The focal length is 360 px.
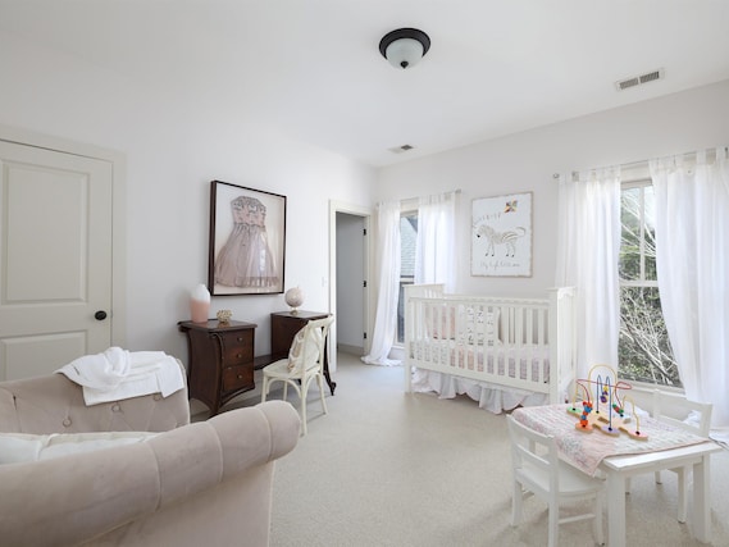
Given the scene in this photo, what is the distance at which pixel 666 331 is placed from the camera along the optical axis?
295cm

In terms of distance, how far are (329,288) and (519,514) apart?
2.97 m

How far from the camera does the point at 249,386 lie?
2.84 metres

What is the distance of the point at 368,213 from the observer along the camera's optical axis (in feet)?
15.8

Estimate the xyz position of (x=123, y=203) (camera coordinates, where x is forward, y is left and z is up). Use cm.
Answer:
(263, 176, 51)

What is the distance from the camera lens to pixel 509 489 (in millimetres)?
1962

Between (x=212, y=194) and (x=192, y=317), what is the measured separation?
1063 millimetres

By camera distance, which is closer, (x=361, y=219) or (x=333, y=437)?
(x=333, y=437)

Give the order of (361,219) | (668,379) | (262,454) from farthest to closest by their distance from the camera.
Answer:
(361,219) > (668,379) > (262,454)

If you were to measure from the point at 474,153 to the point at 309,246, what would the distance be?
6.92 feet

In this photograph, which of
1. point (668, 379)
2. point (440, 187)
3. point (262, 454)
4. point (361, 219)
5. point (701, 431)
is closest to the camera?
point (262, 454)

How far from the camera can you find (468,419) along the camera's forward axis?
9.66ft

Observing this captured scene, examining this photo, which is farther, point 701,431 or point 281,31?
point 281,31

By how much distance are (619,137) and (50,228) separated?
4395mm

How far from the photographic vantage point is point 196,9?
199 cm

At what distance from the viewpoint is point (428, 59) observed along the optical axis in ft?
8.02

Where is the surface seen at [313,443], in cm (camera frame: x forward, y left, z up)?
(249, 35, -117)

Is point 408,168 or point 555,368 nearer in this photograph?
point 555,368

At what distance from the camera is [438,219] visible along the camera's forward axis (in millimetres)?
4305

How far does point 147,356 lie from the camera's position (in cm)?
176

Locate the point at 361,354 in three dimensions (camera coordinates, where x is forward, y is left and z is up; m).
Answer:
(5.19, 0.04, -1.15)

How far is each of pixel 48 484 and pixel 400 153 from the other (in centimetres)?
423

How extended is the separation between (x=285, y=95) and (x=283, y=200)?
105cm
